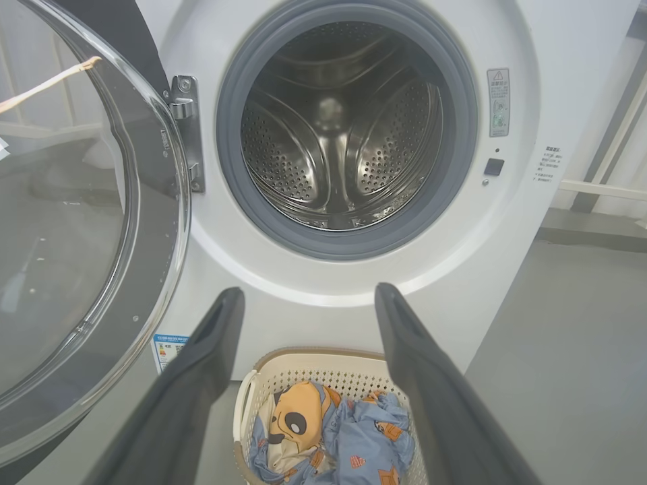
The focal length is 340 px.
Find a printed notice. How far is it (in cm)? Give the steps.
Location: (548, 167)
Endpoints: (545, 183), (551, 146)
Apparent size = sqrt((551 - 545)^2 + (183 - 146)^2) = 37 px
True size: about 4.8 cm
Depth = focal length * true size / apparent size = 340 * 4.8 / 37 = 44.1 cm
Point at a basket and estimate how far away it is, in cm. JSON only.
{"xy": [350, 371], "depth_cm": 56.9}
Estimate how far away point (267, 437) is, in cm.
48.6
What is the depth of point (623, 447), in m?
0.581
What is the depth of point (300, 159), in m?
0.455
